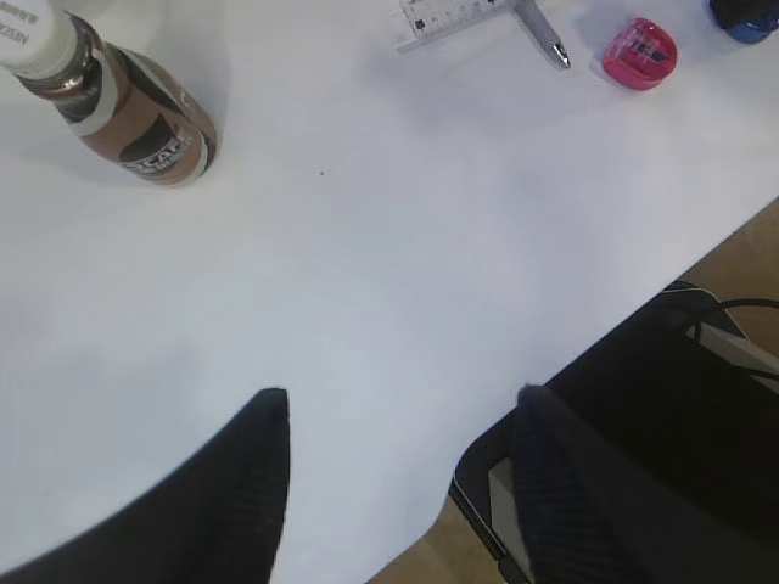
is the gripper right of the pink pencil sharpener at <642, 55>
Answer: no
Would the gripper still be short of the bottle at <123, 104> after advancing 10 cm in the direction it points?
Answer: yes
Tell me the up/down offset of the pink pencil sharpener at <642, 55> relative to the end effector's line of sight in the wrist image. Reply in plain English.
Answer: On the wrist cam picture, the pink pencil sharpener at <642, 55> is away from where the fingers aim, vertically, by 6.4 cm up.
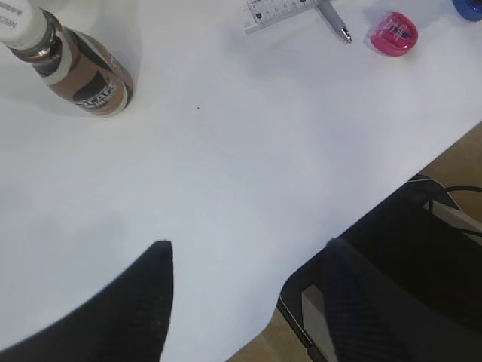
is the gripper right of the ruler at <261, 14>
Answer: no
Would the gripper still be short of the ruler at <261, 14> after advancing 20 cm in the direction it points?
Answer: yes
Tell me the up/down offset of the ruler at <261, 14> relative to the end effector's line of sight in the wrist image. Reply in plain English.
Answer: On the wrist cam picture, the ruler at <261, 14> is away from where the fingers aim, vertically, by 8.3 cm up.
